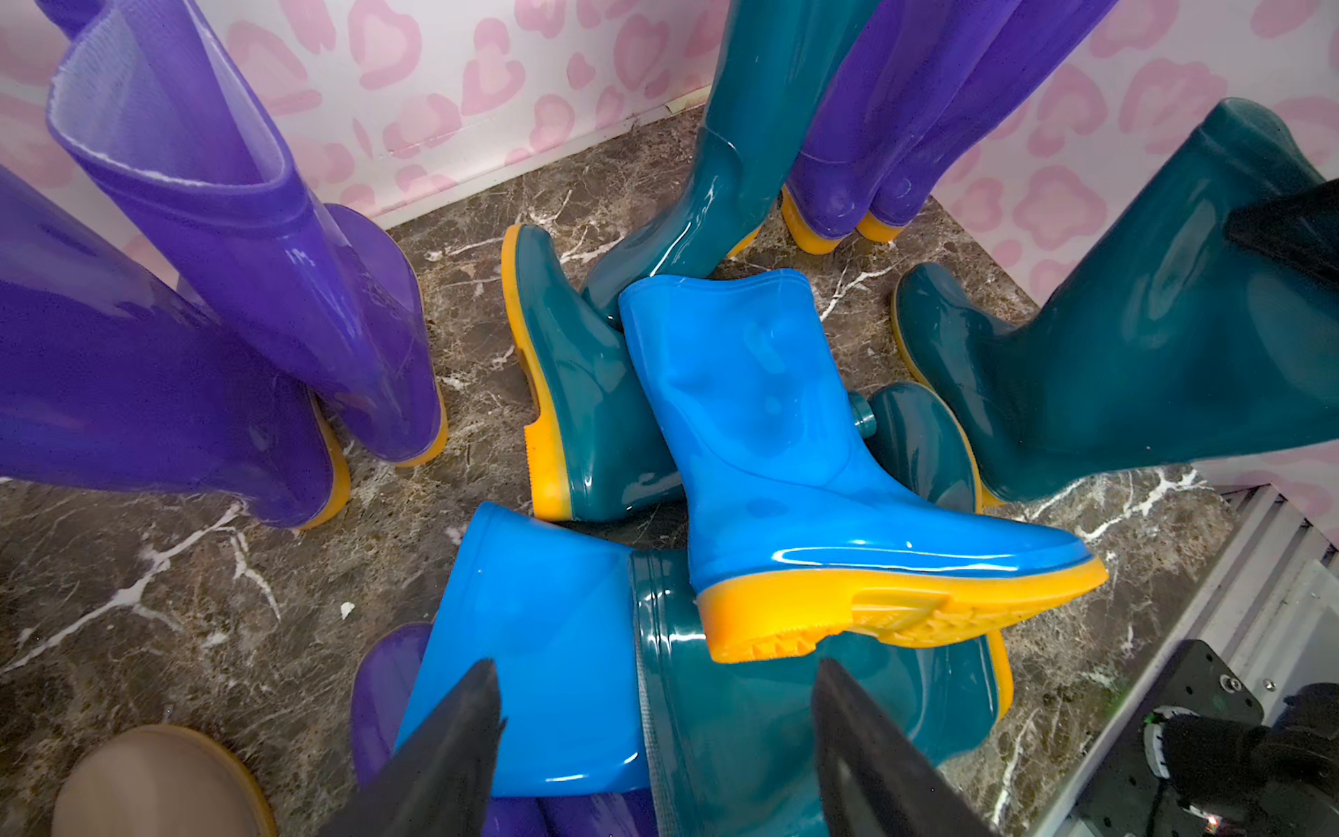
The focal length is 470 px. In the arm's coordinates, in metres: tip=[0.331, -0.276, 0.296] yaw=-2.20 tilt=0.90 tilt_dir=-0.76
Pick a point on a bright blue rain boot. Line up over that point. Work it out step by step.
Bright blue rain boot: at (537, 600)
Spot straight below the gripper: (600, 654)
Offset right in the image ≈ -0.042 m
Offset up in the image ≈ 0.029 m
Image right, in the arm's axes = (cos(yaw), sin(yaw)) = (cos(-2.20), sin(-2.20)) = (-0.589, -0.808)
Image up, in the arm's axes = (-sin(yaw), cos(yaw)) = (0.808, -0.589)
Move = offset right * image right + offset up * image up = -0.042 * (-0.589, -0.808) + 0.029 * (0.808, -0.589) = (0.048, 0.017) m
Target = tip + move = (0.331, -0.276) + (0.048, 0.017) = (0.379, -0.259) m
Distance to move = sqrt(0.048^2 + 0.017^2) = 0.051 m
Lined up to begin with (within 0.02 m)? 0.051 >= 0.02, so no
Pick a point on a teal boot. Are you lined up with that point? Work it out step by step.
Teal boot: at (1174, 358)
Spot straight below the gripper: (600, 654)
Offset right in the image ≈ 0.347 m
Offset up in the image ≈ 0.157 m
Image right, in the arm's axes = (cos(yaw), sin(yaw)) = (cos(-2.20), sin(-2.20)) = (-0.589, -0.808)
Image up, in the arm's axes = (-sin(yaw), cos(yaw)) = (0.808, -0.589)
Move = offset right * image right + offset up * image up = 0.347 * (-0.589, -0.808) + 0.157 * (0.808, -0.589) = (-0.078, -0.373) m
Target = tip + move = (0.331, -0.276) + (-0.078, -0.373) = (0.253, -0.649) m
Distance to move = sqrt((-0.078)^2 + (-0.373)^2) = 0.381 m
Lined up (within 0.02 m)? 0.381 >= 0.02, so no
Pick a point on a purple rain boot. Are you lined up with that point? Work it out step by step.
Purple rain boot: at (155, 114)
Spot straight below the gripper: (600, 654)
Offset right in the image ≈ -0.160 m
Offset up in the image ≈ 0.152 m
Image right, in the arm's axes = (cos(yaw), sin(yaw)) = (cos(-2.20), sin(-2.20)) = (-0.589, -0.808)
Image up, in the arm's axes = (-sin(yaw), cos(yaw)) = (0.808, -0.589)
Move = offset right * image right + offset up * image up = -0.160 * (-0.589, -0.808) + 0.152 * (0.808, -0.589) = (0.217, 0.040) m
Target = tip + move = (0.331, -0.276) + (0.217, 0.040) = (0.548, -0.236) m
Distance to move = sqrt(0.217^2 + 0.040^2) = 0.221 m
Lined up (within 0.02 m)? 0.221 >= 0.02, so no
